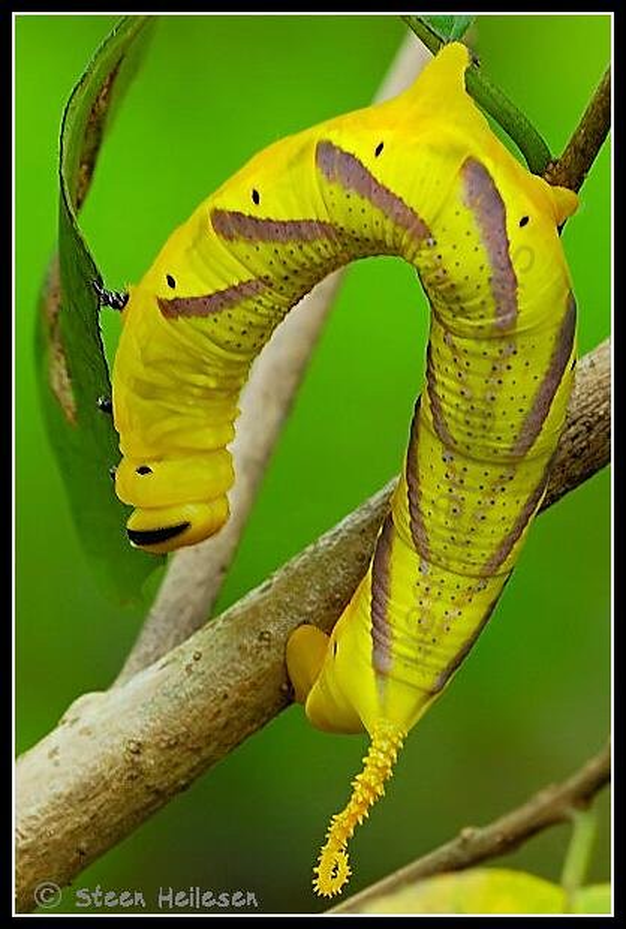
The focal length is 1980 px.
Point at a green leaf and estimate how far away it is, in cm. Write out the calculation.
Pixel: (81, 327)
Edge pixels: (113, 30), (117, 597)
Apparent size = √((117 - 113)² + (597 - 30)²) = 567 px
Actual size ≈ 5.3 cm
Depth = focal length · actual size / apparent size = 1980 · 5.3 / 567 = 18.5 cm
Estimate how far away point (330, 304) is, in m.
0.204
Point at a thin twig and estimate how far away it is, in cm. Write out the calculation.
Pixel: (250, 445)
Edge pixels: (116, 684), (421, 45)
Apparent size = √((421 - 116)² + (684 - 45)²) = 708 px
Actual size ≈ 7.3 cm
Depth = focal length · actual size / apparent size = 1980 · 7.3 / 708 = 20.4 cm
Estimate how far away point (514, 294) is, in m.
0.162
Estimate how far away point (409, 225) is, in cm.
16.1
